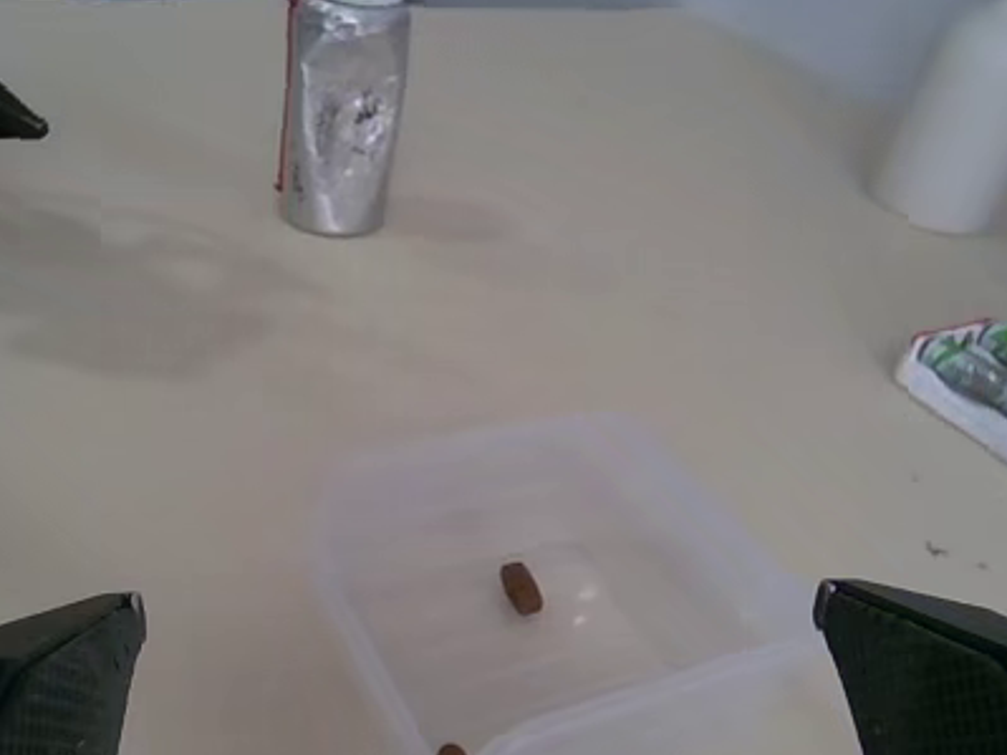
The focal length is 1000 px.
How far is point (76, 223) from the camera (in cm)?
46.0
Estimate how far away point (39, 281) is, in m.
0.419
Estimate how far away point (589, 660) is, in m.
0.301
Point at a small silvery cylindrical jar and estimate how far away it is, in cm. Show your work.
Location: (349, 13)
Opposite edges: (287, 93), (403, 101)
Size in the image = √((403 − 287)² + (101 − 93)²) = 116 px
True size ≈ 5.3 cm
Depth = focal length × true size ÷ size in the image = 1000 × 5.3 ÷ 116 = 45.7 cm
